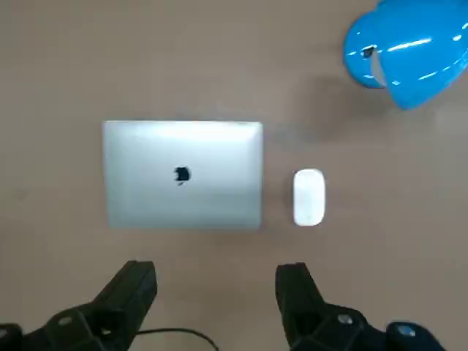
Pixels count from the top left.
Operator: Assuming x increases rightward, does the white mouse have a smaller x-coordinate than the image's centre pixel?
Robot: no
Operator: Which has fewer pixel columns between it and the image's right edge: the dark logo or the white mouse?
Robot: the white mouse
